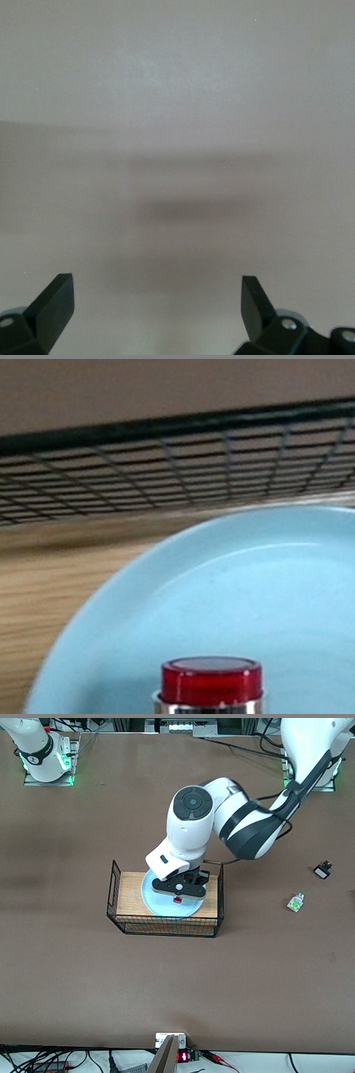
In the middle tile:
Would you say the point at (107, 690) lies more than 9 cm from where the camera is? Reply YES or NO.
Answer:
YES
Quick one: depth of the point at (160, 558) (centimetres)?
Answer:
20 cm
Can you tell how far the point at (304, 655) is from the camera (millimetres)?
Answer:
213 mm
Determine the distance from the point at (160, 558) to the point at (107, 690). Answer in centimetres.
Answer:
5 cm
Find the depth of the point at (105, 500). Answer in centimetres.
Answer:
21 cm
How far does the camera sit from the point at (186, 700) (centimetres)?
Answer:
14 cm
